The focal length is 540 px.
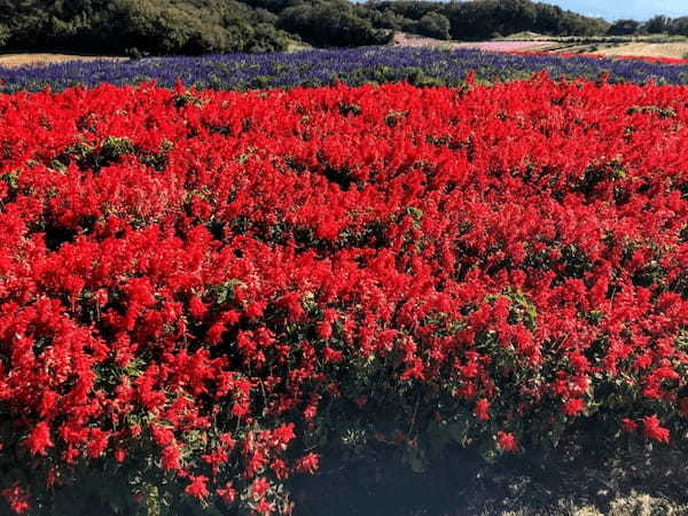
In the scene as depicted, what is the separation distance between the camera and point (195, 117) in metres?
9.17

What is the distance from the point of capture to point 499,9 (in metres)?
62.1

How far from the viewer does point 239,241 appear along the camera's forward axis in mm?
5793

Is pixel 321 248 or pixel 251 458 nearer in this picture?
pixel 251 458

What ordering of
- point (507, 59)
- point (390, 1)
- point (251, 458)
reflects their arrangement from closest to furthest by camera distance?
1. point (251, 458)
2. point (507, 59)
3. point (390, 1)

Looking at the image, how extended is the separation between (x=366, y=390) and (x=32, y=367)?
2.57 meters

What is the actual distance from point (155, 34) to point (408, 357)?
29.9 meters

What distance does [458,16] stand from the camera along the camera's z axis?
6141cm

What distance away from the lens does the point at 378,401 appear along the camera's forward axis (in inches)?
188

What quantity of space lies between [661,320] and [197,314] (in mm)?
4207

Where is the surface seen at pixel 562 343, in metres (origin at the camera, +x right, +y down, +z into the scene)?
(1.92, 0.75, 4.73)

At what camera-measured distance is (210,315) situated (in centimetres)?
460

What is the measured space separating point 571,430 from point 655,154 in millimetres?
5548

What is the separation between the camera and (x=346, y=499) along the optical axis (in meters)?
4.72

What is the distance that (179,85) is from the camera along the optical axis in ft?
33.9

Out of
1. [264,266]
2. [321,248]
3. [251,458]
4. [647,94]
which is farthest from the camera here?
[647,94]

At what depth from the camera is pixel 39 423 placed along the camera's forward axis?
11.0 feet

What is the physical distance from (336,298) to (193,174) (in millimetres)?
3203

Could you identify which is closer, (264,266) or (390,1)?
(264,266)

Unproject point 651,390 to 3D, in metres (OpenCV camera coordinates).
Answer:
(2.58, 1.11, 4.52)

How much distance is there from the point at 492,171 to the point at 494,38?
187 ft

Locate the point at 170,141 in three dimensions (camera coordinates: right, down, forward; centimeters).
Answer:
(-259, -173, 803)
